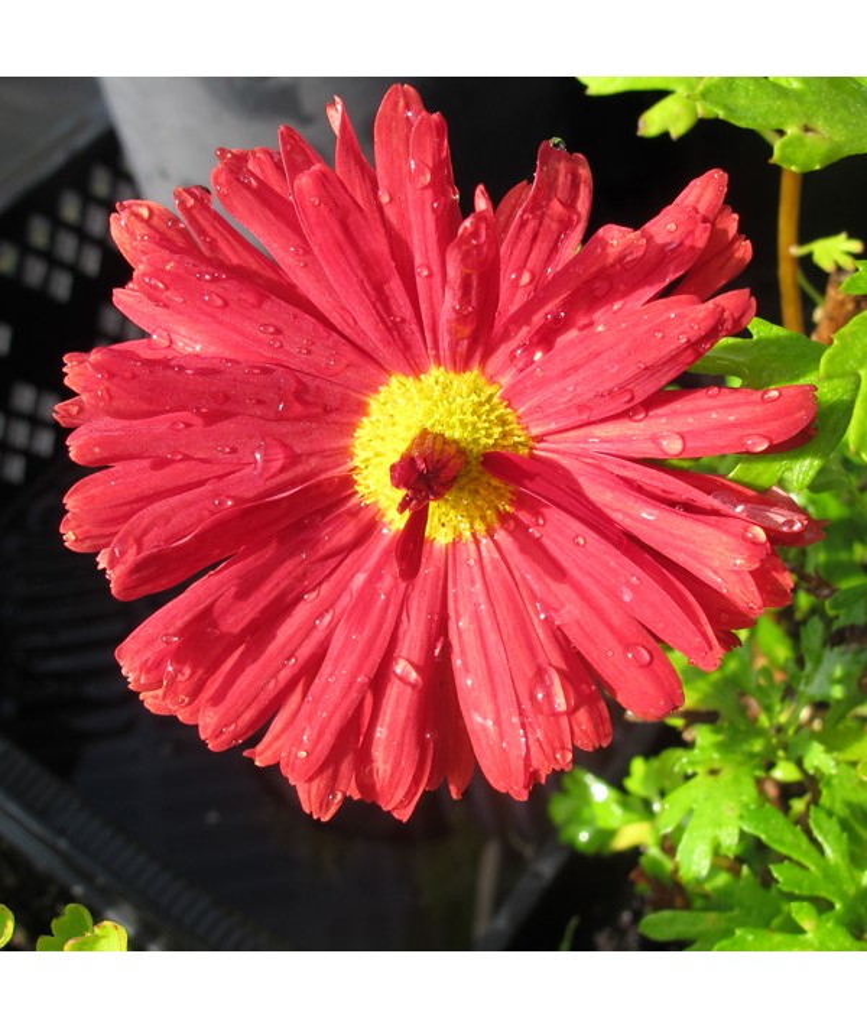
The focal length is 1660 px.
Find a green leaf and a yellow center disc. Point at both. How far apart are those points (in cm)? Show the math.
Green leaf: pixel (782, 370), depth ≈ 15.3 cm
Yellow center disc: pixel (448, 420), depth ≈ 16.1 cm
Offset across the image ≈ 3.1 cm
Depth offset = 16.1 - 15.3 = 0.8 cm
Total distance = √(offset across the image² + depth offset²) = √(3.1² + 0.8²) = 3.2 cm
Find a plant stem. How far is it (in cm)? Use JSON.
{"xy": [788, 250], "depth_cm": 19.7}
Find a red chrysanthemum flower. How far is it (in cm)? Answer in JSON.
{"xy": [422, 463], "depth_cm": 15.5}
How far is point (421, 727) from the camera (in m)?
0.158
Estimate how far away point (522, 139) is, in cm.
26.7
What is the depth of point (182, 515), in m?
0.149
